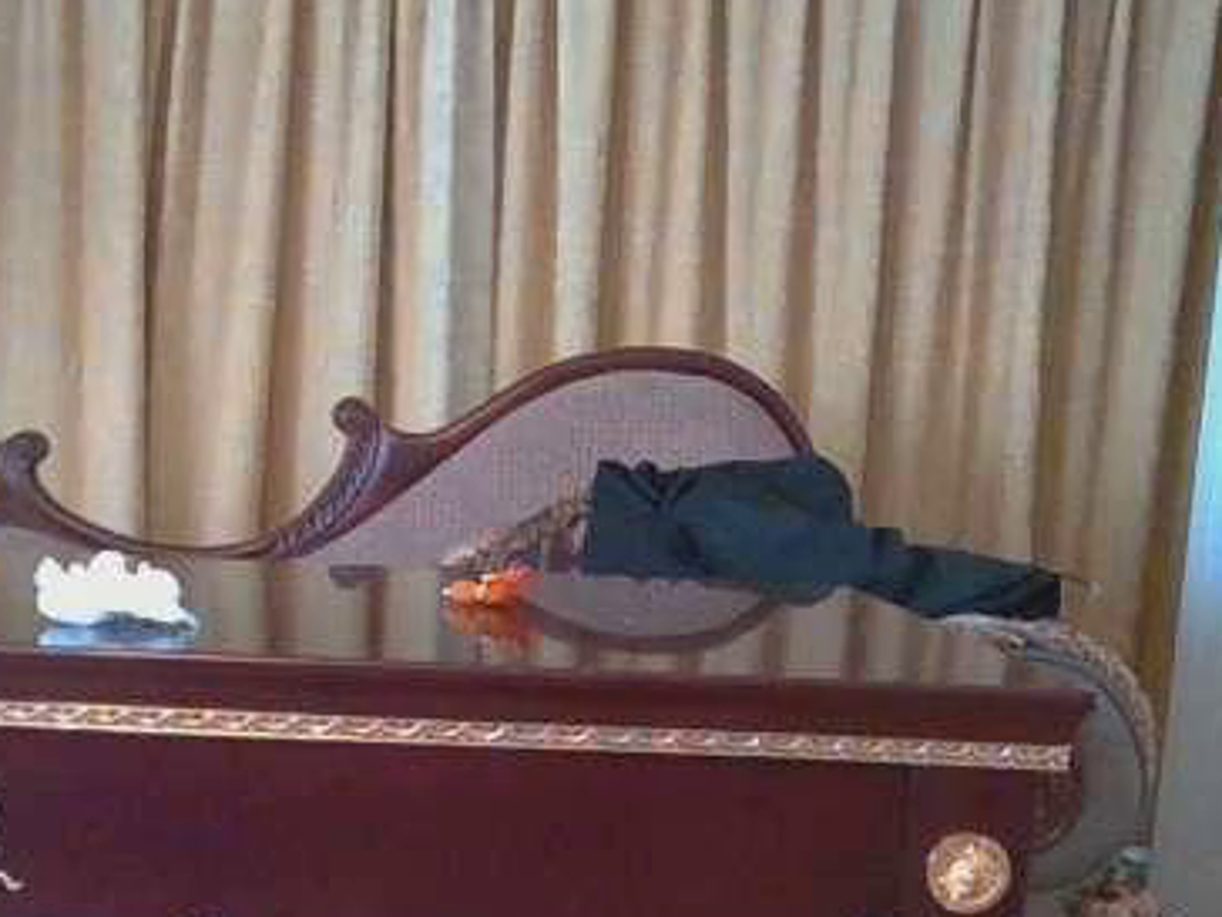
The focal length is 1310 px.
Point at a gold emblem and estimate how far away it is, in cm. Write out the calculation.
Position in the image: (971, 868)
Opposite edges: (928, 873), (1012, 873)
Span in pixels = 1012 - 928 = 84 px
True span ≈ 4.3 cm
Depth = focal length · true span / span in pixels = 1310 · 4.3 / 84 = 67.1 cm
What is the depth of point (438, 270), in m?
2.619
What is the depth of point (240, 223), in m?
2.658
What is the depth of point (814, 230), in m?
2.692
